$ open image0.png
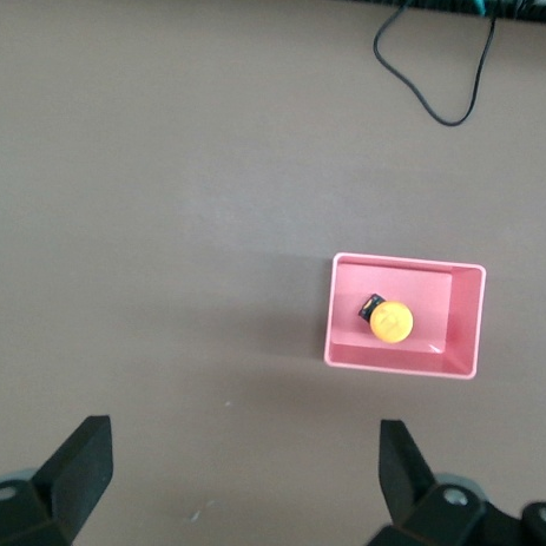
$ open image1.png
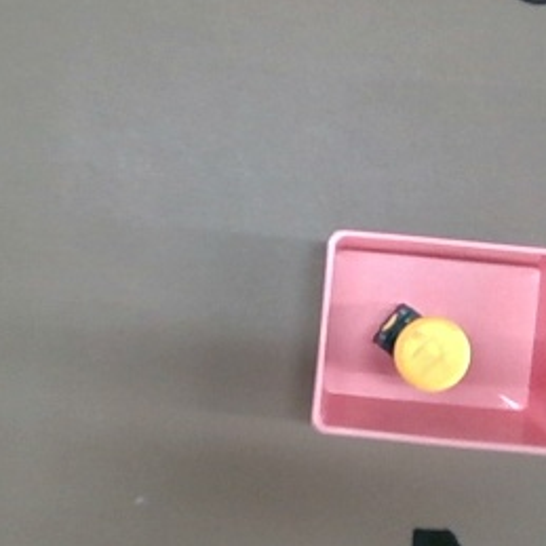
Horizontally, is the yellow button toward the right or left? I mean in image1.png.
Right
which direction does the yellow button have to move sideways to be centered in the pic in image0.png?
Left
